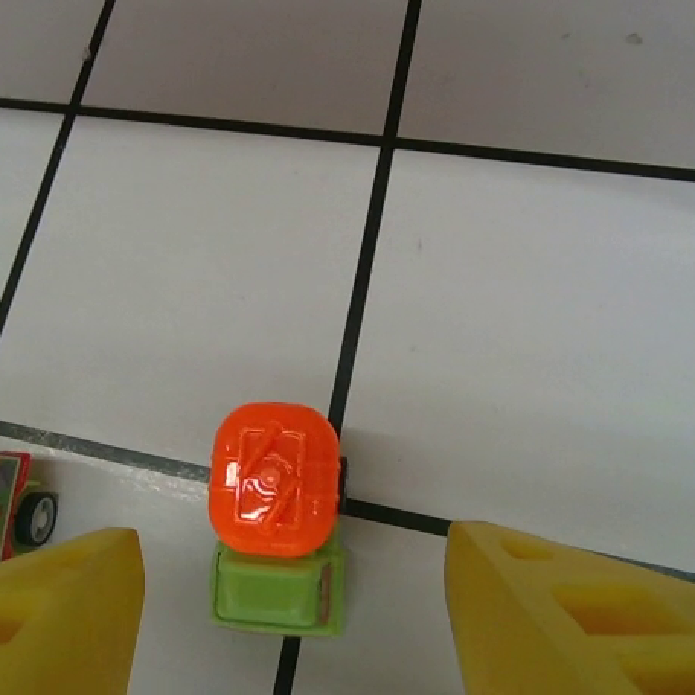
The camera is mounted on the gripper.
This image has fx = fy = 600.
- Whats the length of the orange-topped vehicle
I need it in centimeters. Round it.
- about 4 cm
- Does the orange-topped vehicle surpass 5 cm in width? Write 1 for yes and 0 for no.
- 0
